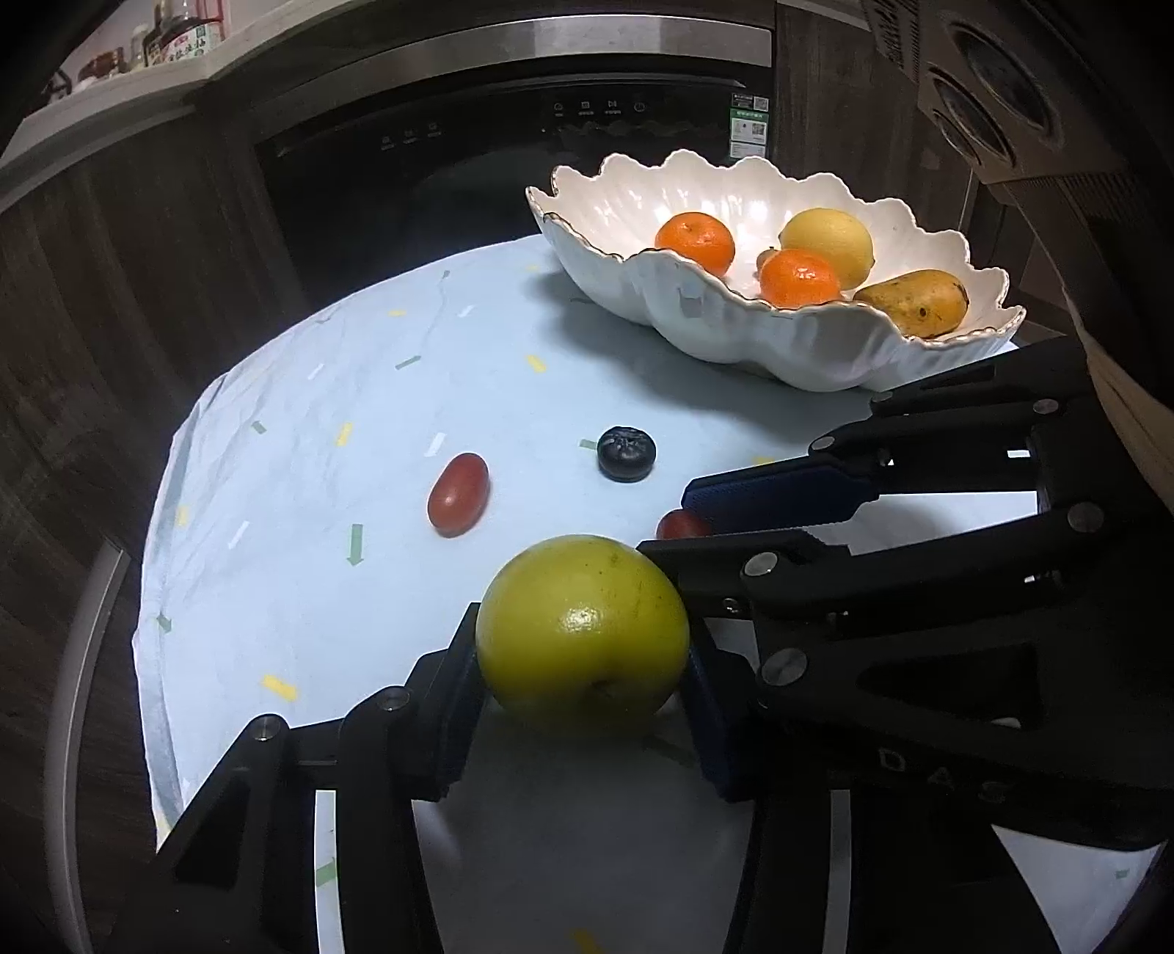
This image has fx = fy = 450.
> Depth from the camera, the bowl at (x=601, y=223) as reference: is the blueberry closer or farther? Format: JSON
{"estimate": "closer"}
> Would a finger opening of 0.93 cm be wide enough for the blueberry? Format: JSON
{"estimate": false}
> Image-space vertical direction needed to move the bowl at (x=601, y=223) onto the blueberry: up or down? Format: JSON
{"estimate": "down"}
